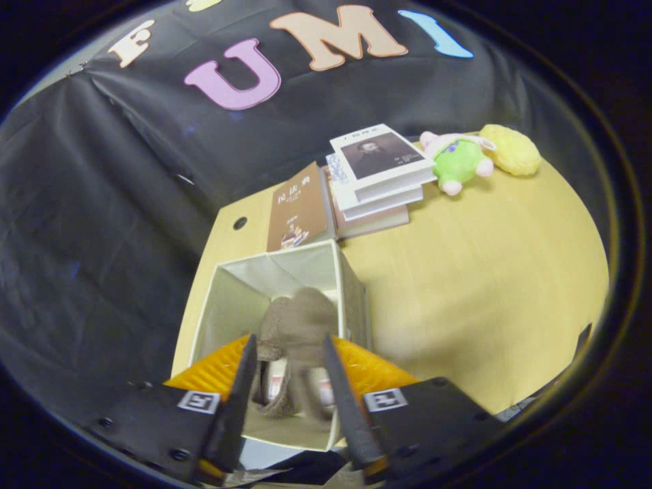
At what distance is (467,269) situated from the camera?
32.6 centimetres

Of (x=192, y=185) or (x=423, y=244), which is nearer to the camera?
(x=423, y=244)

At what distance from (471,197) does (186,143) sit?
992mm

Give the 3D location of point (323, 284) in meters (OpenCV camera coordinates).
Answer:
(-0.003, 0.075, 0.365)

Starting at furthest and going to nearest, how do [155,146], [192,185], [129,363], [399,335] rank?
[192,185], [155,146], [129,363], [399,335]

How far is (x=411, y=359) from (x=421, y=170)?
14.16 inches

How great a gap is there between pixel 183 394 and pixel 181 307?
875 mm

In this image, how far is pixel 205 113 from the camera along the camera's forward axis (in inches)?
23.75

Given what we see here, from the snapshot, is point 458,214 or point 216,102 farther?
point 216,102

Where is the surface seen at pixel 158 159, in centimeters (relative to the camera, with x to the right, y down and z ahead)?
(-68.4, -43.1, 67.7)

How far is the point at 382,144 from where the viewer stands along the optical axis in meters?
0.45

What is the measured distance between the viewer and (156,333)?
1.926 ft

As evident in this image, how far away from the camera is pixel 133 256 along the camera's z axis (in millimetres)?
575

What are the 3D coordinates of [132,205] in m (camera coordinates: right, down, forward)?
(-0.708, -0.181, 0.584)

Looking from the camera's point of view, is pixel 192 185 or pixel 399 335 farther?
pixel 192 185

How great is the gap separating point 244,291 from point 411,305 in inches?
11.36

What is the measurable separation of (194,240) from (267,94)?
0.74m

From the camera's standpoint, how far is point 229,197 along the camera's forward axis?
37.85 inches

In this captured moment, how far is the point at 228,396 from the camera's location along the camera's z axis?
64mm

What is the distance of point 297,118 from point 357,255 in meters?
0.60

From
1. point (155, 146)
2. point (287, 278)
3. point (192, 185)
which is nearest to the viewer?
point (287, 278)

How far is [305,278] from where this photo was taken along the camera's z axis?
353mm

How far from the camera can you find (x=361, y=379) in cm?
8.6
